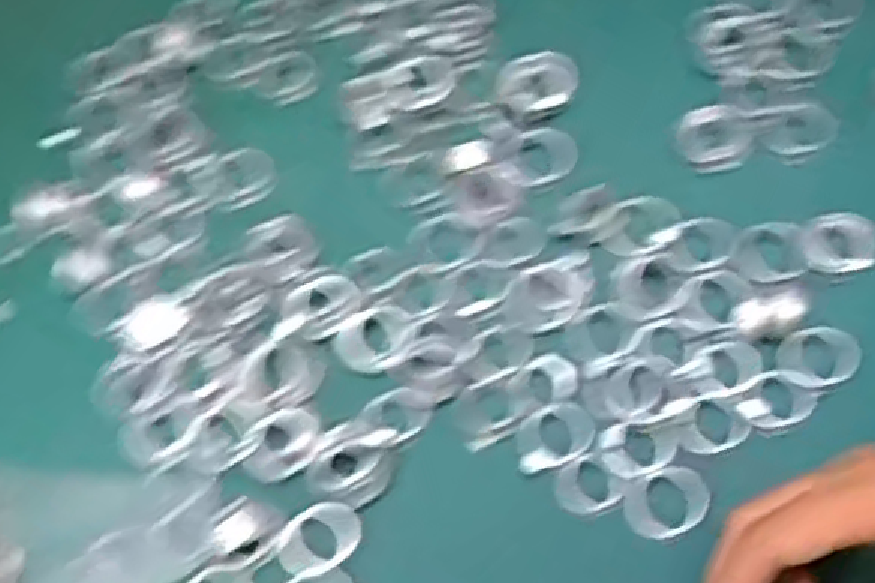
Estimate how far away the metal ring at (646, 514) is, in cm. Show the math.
Edge pixels: (622, 503), (710, 503)
Actual size ≈ 3.3 cm
Apparent size = 710 − 622 = 88 px
Focal length ≈ 1080 px
Distance from the camera = focal length × actual size / apparent size = 1080 × 3.3 / 88 = 40.5 cm
